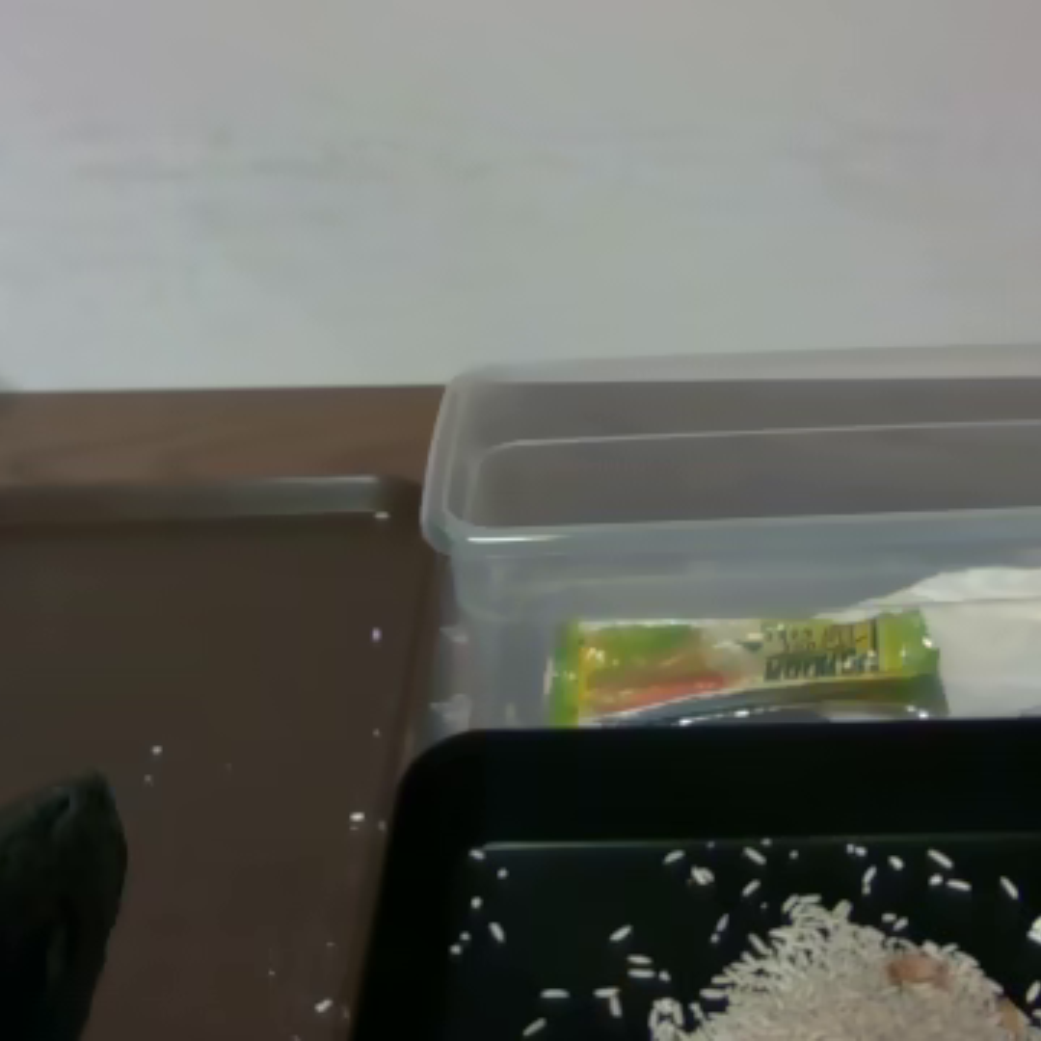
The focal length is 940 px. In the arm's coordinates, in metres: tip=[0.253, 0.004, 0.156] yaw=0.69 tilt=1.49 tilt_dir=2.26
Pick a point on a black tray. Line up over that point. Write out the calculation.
Black tray: at (573, 805)
Spot straight below the gripper: below the picture
Offset right in the picture ~ -0.008 m
Offset up in the picture ~ 0.144 m
Picture right, in the arm's axes = (cos(yaw), sin(yaw)) = (cos(0.69), sin(0.69)) = (0.771, 0.637)
Picture up, in the arm's axes = (-sin(yaw), cos(yaw)) = (-0.637, 0.771)
Move = offset right * picture right + offset up * picture up = -0.008 * (0.771, 0.637) + 0.144 * (-0.637, 0.771) = (-0.098, 0.106) m
Target = tip + move = (0.253, 0.004) + (-0.098, 0.106) = (0.155, 0.110) m
Distance to move = sqrt((-0.098)**2 + 0.106**2) = 0.144 m
Lined up before moving (within 0.02 m)? 0.144 >= 0.02, so no
